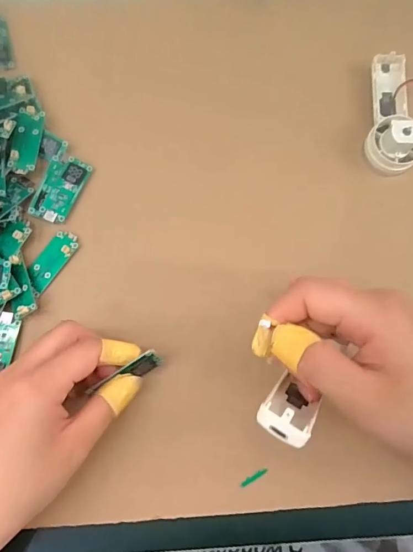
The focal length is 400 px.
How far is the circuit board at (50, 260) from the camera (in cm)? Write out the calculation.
Opposite edges: (73, 234), (32, 286)
Actual size ≈ 4.8 cm
Apparent size = √((73 − 32)² + (286 − 234)²) = 66 px
Depth = focal length × actual size / apparent size = 400 × 4.8 / 66 = 29.1 cm
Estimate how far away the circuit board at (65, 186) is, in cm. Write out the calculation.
Opposite edges: (79, 160), (45, 221)
Actual size ≈ 5.1 cm
Apparent size = √((79 − 45)² + (221 − 160)²) = 70 px
Depth = focal length × actual size / apparent size = 400 × 5.1 / 70 = 29.1 cm
